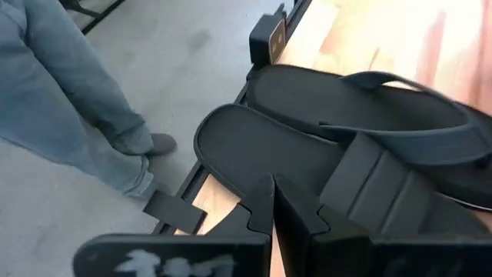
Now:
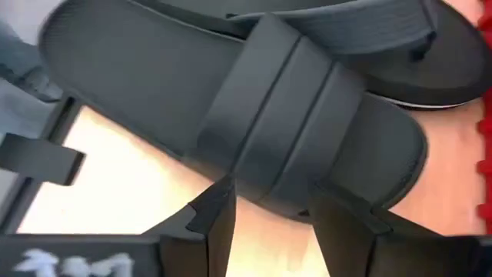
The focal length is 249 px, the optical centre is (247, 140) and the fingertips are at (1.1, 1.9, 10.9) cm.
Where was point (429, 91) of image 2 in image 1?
[489, 197]
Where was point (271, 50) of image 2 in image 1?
[362, 159]
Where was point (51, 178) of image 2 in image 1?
[181, 227]
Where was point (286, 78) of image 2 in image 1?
[371, 179]
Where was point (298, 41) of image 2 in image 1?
[382, 154]
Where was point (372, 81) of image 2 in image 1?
[438, 183]
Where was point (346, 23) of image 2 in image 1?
[418, 144]
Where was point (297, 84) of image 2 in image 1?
[379, 184]
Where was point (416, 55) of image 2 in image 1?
[479, 165]
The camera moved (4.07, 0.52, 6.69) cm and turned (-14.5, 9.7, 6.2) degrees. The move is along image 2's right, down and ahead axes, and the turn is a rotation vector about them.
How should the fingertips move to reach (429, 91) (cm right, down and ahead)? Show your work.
Same point in image 1: (489, 197)
Lens distortion: small
Without the rotation = (489, 197) rotated by (14.5, -9.7, -6.2) degrees = (417, 109)
Disparity in y = 109 − 91 = 18 px
Pixels from centre = 109 − 140 = -31 px
Depth = (focal length × move down − pixels from centre × move ahead) / disparity = (249 × 0.52 − (-31) × 6.69) / 18 = (129.48 − (-207.39)) / 18 = 336.87 / 18 = 18.7 cm
Right of the camera = (x − centre x) × depth / focal length = (429 − 247) × 18.7 / 249 = 13.7 cm
Down from the camera = (y − centre y) × depth / focal length = (91 − 140) × 18.7 / 249 = -3.7 cm
Offset = (right, down, depth) − fingertips = (13.7, -3.7, 18.7) − (1.1, 1.9, 10.9) = (12.6, -5.6, 7.8) cm
Between the fingers? no
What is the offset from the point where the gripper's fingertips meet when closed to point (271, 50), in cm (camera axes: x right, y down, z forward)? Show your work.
Same point in image 1: (362, 159)
Lens distortion: small
Without the rotation = (362, 159) rotated by (14.5, -9.7, -6.2) degrees = (314, 86)
Disparity in x = 314 − 271 = 43 px
Pixels from centre = 314 − 247 = 67 px
Depth = (focal length × move right − pixels from centre × move ahead) / disparity = (249 × 4.07 − 67 × 6.69) / 43 = (1013.43 − 448.23) / 43 = 565.2 / 43 = 13.1 cm
Right of the camera = (x − centre x) × depth / focal length = (271 − 247) × 13.1 / 249 = 1.3 cm
Down from the camera = (y − centre y) × depth / focal length = (50 − 140) × 13.1 / 249 = -4.7 cm
Offset = (right, down, depth) − fingertips = (1.3, -4.7, 13.1) − (1.1, 1.9, 10.9) = (0.2, -6.6, 2.2) cm
Between the fingers? no
